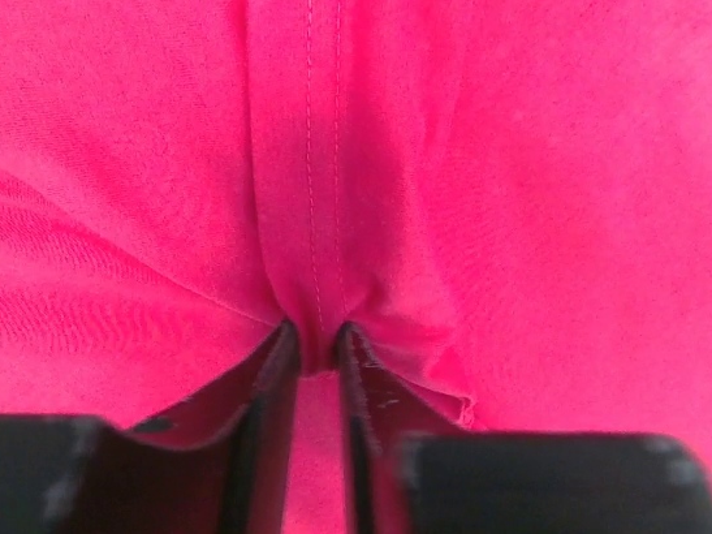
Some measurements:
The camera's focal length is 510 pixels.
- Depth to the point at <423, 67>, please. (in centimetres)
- 12.5 centimetres
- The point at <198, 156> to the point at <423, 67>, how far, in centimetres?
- 5.9 centimetres
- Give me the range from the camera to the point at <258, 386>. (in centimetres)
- 9.4 centimetres
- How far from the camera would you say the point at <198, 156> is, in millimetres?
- 124 millimetres
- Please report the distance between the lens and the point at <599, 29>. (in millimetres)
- 134 millimetres
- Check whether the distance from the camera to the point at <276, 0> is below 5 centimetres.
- nope
